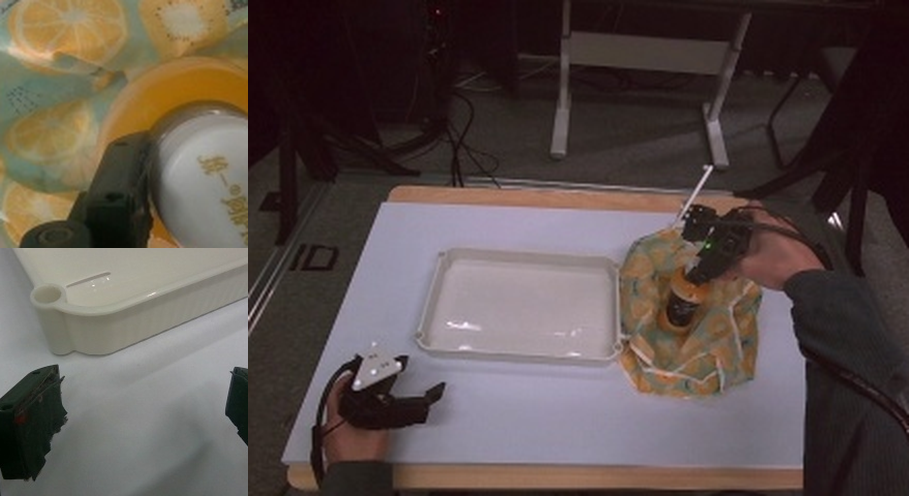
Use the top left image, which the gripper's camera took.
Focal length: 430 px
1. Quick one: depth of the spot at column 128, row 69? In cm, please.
The distance between the lens and the spot at column 128, row 69 is 19.8 centimeters.
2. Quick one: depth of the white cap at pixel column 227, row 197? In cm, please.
The distance between the lens and the white cap at pixel column 227, row 197 is 8.7 centimeters.
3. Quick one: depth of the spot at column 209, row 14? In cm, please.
The distance between the lens and the spot at column 209, row 14 is 20.1 centimeters.
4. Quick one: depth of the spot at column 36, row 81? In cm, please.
The distance between the lens and the spot at column 36, row 81 is 21.3 centimeters.
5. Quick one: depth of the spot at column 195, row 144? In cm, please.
The distance between the lens and the spot at column 195, row 144 is 8.8 centimeters.
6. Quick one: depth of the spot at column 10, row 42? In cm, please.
The distance between the lens and the spot at column 10, row 42 is 18.0 centimeters.
